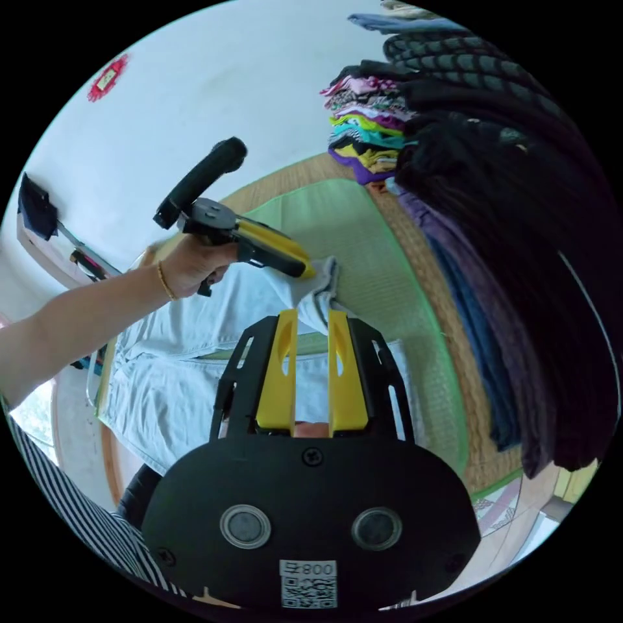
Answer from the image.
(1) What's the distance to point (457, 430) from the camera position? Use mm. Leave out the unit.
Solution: 176
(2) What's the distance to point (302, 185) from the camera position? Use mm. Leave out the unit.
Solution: 570
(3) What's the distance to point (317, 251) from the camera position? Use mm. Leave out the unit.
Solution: 397
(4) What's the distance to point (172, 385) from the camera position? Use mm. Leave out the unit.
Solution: 378
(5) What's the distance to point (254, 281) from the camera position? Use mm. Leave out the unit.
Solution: 421
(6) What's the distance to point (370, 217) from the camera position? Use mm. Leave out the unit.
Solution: 394
